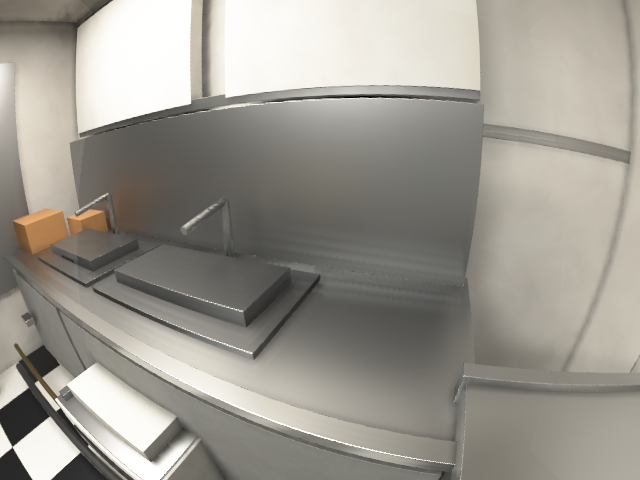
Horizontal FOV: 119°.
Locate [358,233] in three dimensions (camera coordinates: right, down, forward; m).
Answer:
(0.129, -0.022, 1.034)

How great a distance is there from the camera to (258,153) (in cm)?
106.8

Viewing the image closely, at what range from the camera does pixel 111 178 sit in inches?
57.31

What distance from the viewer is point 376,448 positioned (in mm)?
428

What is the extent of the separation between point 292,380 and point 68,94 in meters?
2.636

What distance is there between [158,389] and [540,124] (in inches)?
59.37

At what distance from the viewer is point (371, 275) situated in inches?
41.81

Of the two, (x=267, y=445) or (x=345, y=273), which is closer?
(x=267, y=445)

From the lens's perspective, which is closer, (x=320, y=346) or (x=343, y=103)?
(x=320, y=346)

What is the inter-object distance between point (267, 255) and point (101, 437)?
91.7 cm

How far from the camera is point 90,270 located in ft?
3.416

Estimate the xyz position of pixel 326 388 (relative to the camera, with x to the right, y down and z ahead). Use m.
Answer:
(0.013, 0.308, 0.590)

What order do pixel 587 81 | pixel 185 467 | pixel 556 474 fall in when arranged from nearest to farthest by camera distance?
pixel 556 474 → pixel 185 467 → pixel 587 81

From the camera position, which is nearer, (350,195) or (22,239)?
(350,195)

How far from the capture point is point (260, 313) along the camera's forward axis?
81.9 centimetres

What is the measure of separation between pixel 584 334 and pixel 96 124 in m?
2.895

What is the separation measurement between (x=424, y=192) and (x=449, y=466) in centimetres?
74.5

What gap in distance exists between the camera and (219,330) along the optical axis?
74.2cm

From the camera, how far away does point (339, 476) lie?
54.6cm

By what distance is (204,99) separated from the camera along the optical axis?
1.172 m

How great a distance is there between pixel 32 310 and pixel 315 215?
1777 mm

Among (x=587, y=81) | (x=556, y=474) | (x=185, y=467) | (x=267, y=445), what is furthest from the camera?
(x=587, y=81)

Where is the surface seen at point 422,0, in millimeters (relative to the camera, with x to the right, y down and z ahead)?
(331, -772, 749)
